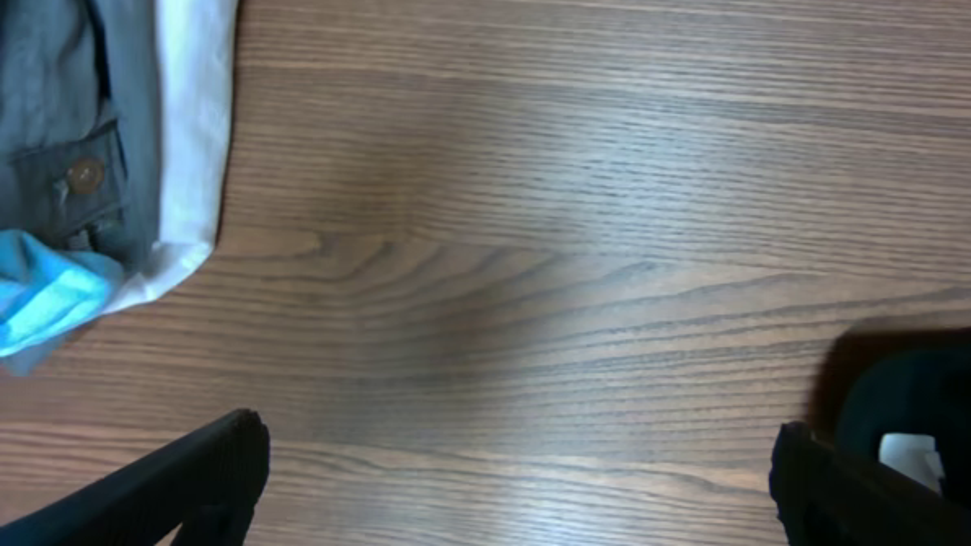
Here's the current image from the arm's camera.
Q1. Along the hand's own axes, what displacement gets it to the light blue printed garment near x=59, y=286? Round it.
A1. left by 17 cm, then down by 2 cm, then forward by 9 cm

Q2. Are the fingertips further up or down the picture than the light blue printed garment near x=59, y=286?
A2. down

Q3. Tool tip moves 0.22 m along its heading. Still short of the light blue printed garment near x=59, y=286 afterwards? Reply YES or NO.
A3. NO

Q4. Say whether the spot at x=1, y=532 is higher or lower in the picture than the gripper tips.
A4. lower

